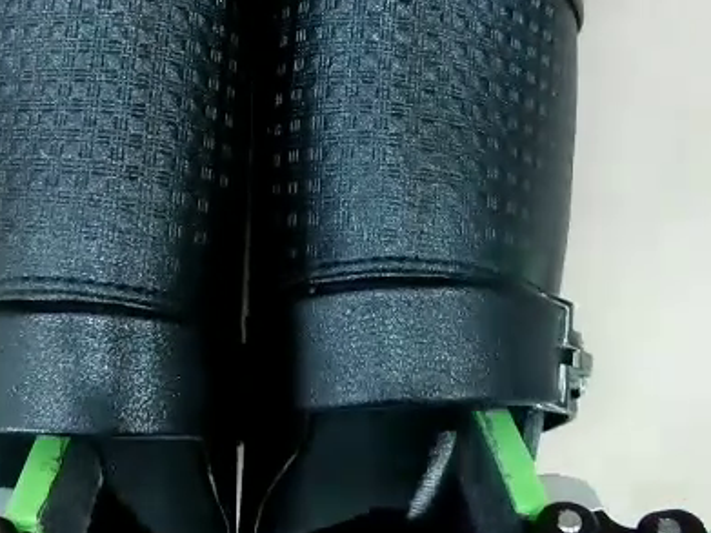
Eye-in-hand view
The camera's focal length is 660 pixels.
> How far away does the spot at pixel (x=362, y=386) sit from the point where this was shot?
The depth is 4.5 inches.
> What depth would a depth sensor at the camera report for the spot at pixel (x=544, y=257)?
Approximately 5.3 inches.
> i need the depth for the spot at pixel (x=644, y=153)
8.1 inches or so.
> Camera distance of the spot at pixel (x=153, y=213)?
Estimated at 4.4 inches.
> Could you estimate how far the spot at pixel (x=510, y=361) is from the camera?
The spot at pixel (x=510, y=361) sits about 4.7 inches away.
